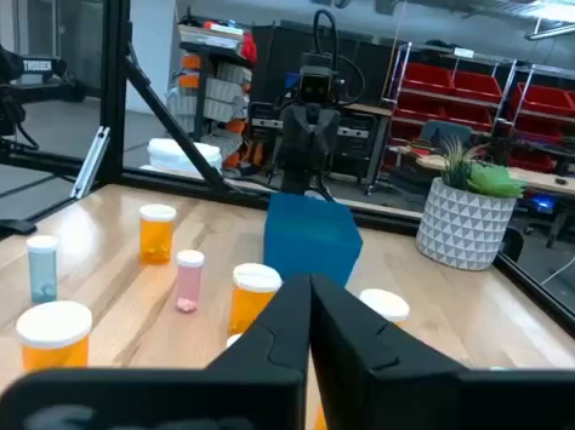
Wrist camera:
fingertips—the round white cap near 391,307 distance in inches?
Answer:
10.4 inches
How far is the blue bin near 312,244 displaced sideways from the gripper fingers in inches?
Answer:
1.7 inches to the right
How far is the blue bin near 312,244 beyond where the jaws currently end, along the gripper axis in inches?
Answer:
13.5 inches
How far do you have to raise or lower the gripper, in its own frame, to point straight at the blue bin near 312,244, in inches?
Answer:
5.5 inches down
